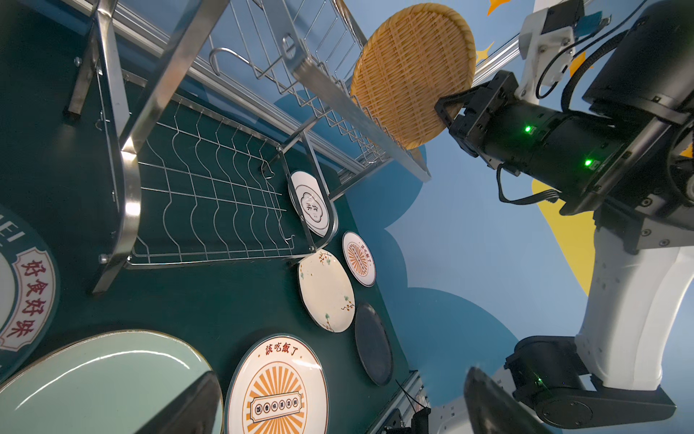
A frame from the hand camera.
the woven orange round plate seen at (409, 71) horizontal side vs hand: right
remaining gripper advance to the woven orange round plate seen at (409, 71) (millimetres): 336
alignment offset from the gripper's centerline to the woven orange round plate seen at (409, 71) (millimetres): 94 right / 123 up
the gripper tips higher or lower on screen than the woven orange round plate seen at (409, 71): lower
